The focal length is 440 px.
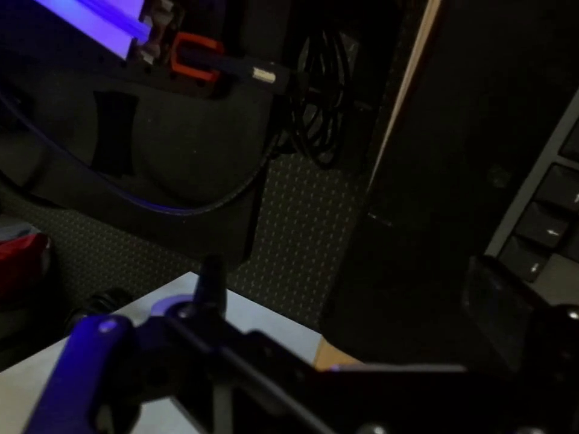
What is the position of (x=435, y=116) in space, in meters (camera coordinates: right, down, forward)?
(0.080, -0.056, 0.249)

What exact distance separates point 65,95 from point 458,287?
36.8cm

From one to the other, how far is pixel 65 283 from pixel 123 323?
163.8cm

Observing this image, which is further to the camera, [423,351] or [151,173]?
[151,173]

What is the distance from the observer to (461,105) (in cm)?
24.3

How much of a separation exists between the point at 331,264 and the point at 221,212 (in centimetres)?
82.2

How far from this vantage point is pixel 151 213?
0.39 meters

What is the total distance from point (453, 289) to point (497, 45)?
0.14 m

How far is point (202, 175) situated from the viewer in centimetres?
35.9

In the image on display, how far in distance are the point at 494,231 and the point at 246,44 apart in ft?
0.67

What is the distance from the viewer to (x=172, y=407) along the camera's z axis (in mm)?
812

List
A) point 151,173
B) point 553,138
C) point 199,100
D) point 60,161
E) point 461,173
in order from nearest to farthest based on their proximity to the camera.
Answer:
point 553,138 → point 461,173 → point 199,100 → point 151,173 → point 60,161

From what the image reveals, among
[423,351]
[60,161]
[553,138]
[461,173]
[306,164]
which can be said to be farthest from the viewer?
[306,164]

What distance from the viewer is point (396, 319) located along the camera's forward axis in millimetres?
286

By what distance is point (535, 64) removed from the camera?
0.742ft

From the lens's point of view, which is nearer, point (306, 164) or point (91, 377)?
point (91, 377)

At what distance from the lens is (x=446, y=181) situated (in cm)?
25.5

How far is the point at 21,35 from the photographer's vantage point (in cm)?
38.8

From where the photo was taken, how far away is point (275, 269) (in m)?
1.22

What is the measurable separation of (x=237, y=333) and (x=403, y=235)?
19.1cm

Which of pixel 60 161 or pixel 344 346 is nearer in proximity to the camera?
pixel 344 346

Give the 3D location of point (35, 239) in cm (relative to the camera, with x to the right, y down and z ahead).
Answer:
(-84.2, 7.5, 142.6)

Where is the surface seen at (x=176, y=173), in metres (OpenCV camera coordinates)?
(-0.096, -0.037, 0.370)
